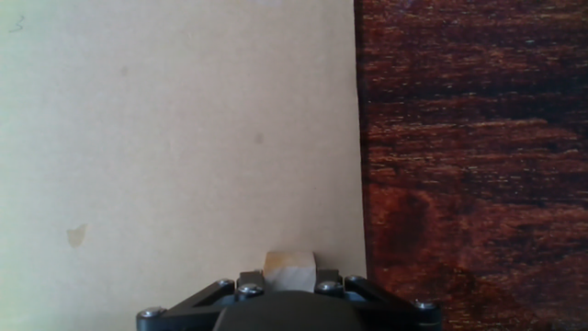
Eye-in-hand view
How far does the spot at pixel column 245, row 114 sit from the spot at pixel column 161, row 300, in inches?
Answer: The distance is about 5.2 inches.
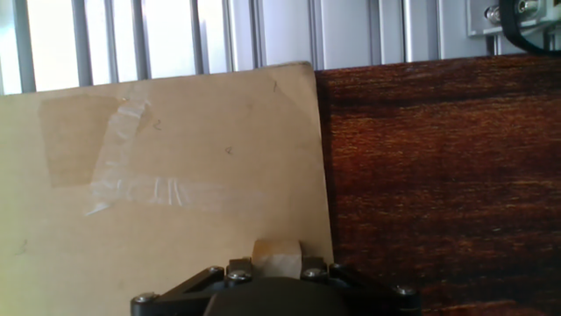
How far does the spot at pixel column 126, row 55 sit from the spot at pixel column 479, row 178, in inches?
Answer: The distance is about 10.2 inches.
